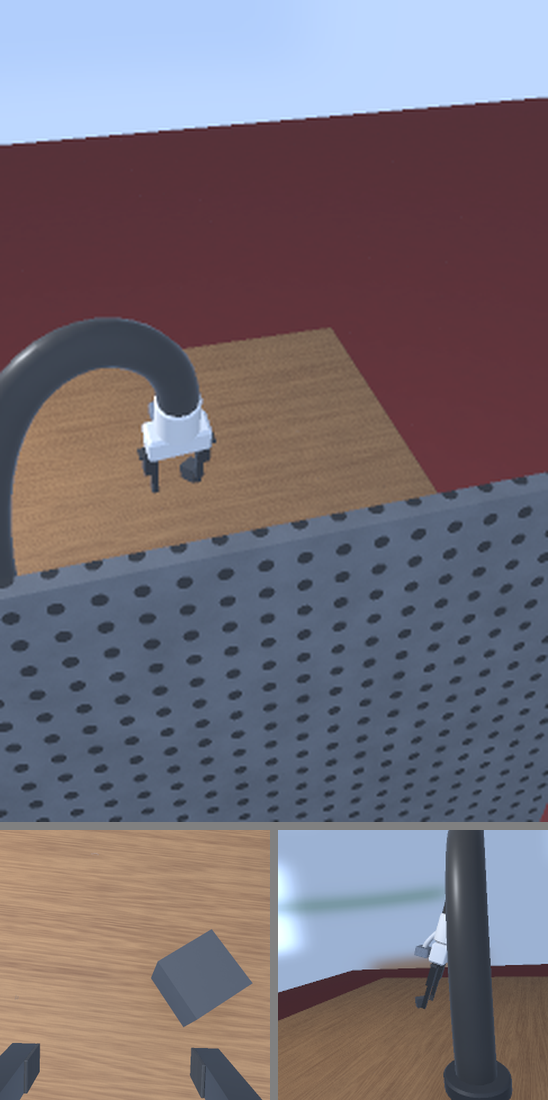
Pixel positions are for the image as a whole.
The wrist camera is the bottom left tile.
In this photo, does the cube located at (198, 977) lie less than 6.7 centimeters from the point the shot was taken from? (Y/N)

N

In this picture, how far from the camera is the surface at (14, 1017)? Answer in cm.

14.8

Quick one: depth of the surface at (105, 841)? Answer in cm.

17.7

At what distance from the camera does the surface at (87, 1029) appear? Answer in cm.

14.8

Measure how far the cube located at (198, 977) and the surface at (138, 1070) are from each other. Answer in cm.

4.9

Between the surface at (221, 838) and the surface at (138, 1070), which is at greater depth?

surface at (221, 838)

